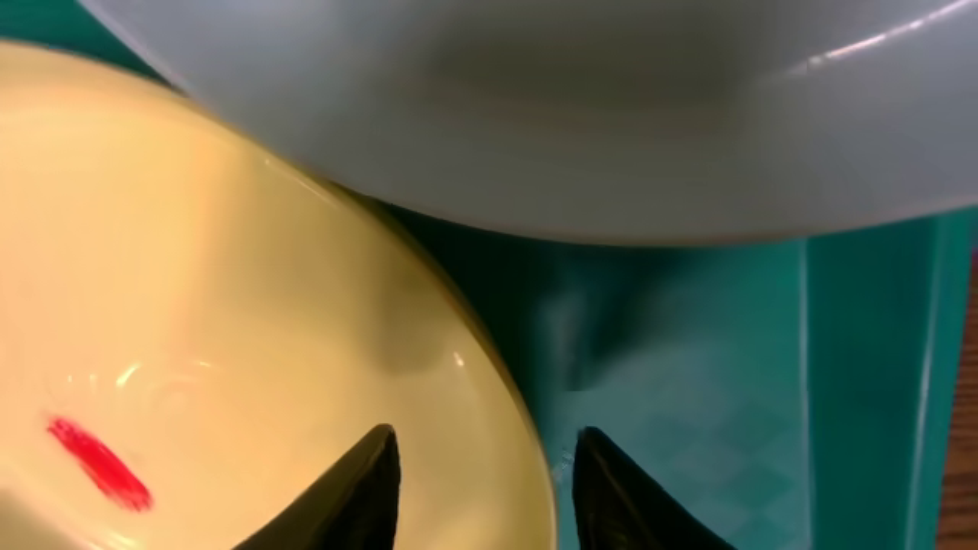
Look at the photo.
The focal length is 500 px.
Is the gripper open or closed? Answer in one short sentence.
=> The gripper is open, with a gap between its two black fingers.
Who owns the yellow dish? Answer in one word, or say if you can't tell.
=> Unknown
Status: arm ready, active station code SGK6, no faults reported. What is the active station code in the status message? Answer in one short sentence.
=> The active station code is SGK6.
Is the spot near (612,122) on the gripper's line, within 3.3 cm?
=> No.
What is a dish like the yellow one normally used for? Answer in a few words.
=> Holding or serving food.
In the direction the gripper is pointing, how far off is the spot near (612,122)?
=> Still 1.3 cm.
